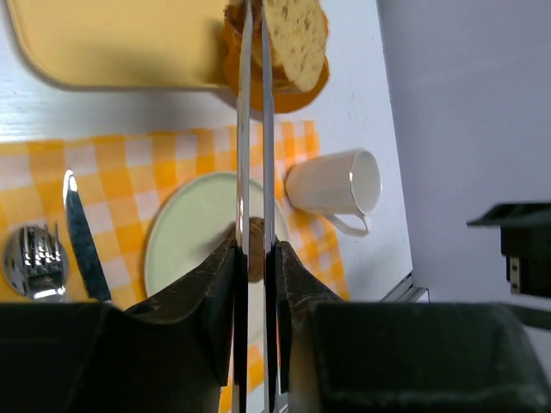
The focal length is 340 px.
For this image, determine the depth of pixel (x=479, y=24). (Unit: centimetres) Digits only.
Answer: 65.8
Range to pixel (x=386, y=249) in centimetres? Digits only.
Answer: 70.8
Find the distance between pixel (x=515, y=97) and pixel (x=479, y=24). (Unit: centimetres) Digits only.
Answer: 16.0
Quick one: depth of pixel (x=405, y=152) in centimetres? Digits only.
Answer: 80.9
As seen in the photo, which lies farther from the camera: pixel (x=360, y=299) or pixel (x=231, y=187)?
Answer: pixel (x=360, y=299)
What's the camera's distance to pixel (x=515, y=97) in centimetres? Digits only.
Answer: 64.9
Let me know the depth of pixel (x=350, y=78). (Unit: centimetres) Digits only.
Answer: 61.8
